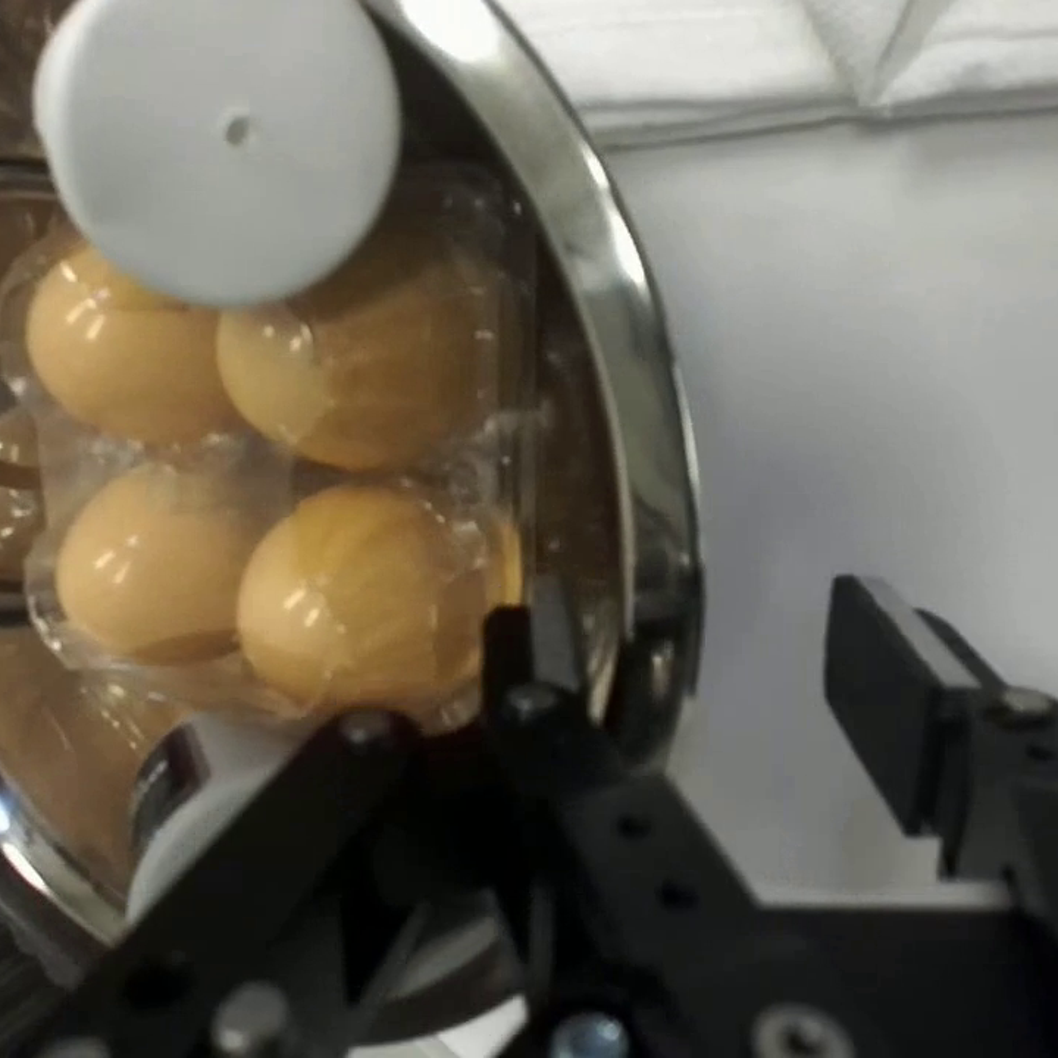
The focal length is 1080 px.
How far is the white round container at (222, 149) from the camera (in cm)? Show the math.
Physical size ≈ 4.5 cm
Edges: (46, 154), (398, 154)
Apparent size = 398 - 46 = 352 px
Depth = focal length × physical size / apparent size = 1080 × 4.5 / 352 = 13.8 cm
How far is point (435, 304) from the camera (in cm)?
17.2
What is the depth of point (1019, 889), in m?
0.097
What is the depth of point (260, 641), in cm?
18.7
